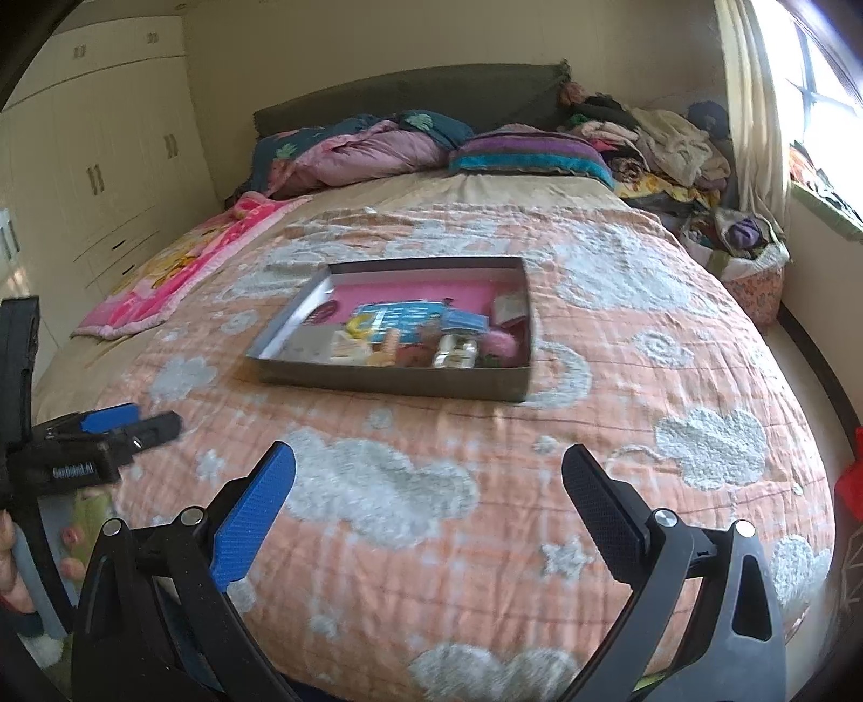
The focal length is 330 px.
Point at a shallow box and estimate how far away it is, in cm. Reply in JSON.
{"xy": [330, 283], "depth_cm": 50.1}
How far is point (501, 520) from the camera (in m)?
0.212
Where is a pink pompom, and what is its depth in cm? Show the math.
Location: (499, 344)
Opposite edges: (481, 337), (517, 355)
Size in the image = sqrt((517 - 481)**2 + (355 - 337)**2) = 40 px
Physical size ~ 3.7 cm
Distance = focal length * physical size / size in the image = 330 * 3.7 / 40 = 30.5 cm
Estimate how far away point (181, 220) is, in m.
1.974
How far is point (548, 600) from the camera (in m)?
0.160
